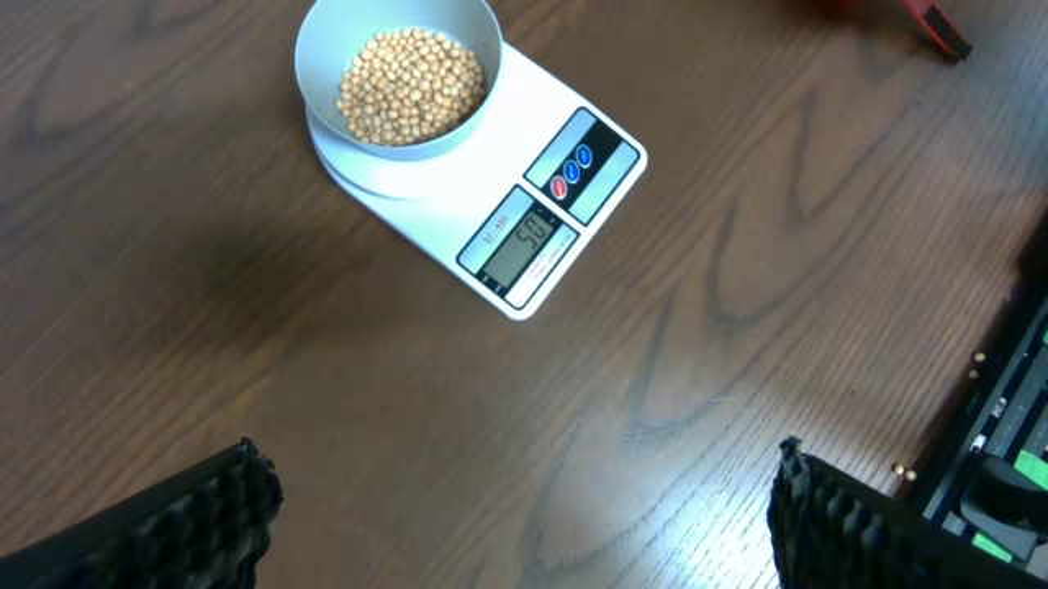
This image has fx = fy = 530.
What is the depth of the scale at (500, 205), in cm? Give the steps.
Physical size ~ 15.4 cm
Edge pixels: (402, 235), (534, 64)
Size in the image = sqrt((534 - 402)**2 + (235 - 64)**2) = 216 px
Depth = focal length * physical size / size in the image = 530 * 15.4 / 216 = 37.8 cm
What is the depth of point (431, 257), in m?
0.355
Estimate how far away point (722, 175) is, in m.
0.390
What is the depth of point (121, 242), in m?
0.367
